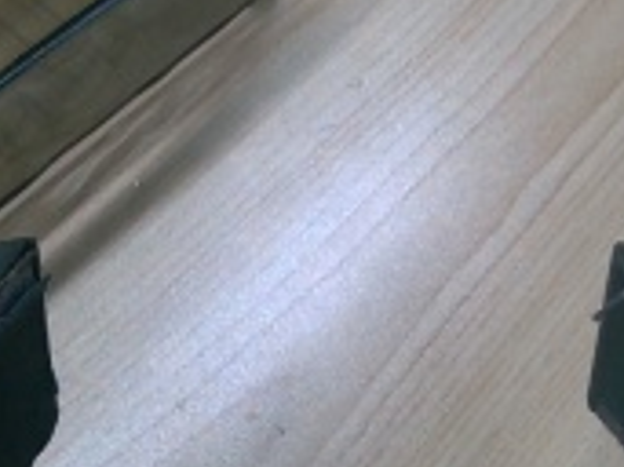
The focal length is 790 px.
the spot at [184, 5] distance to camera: 17.1 centimetres.
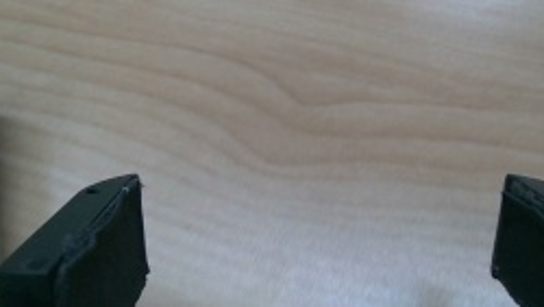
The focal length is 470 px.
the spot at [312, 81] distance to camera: 16.7 centimetres.
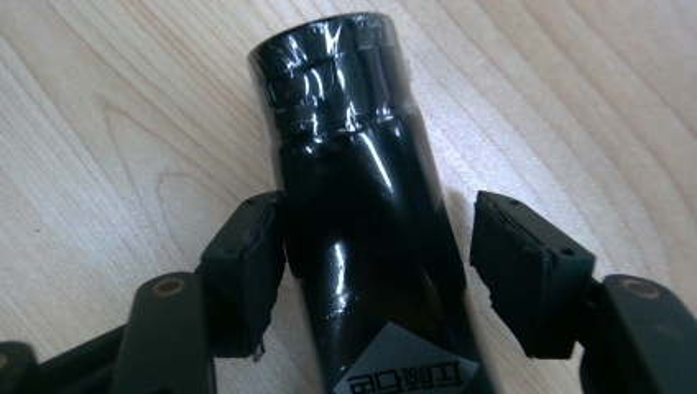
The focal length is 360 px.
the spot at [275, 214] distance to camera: 8.3 centimetres.
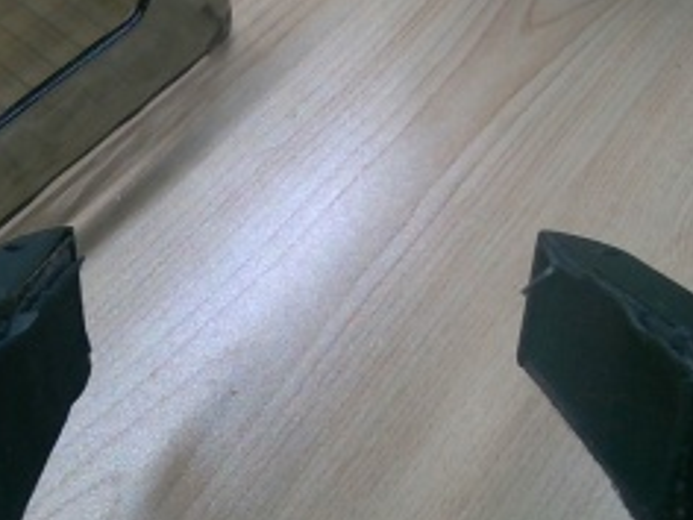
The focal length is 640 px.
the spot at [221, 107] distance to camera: 18.3 centimetres.
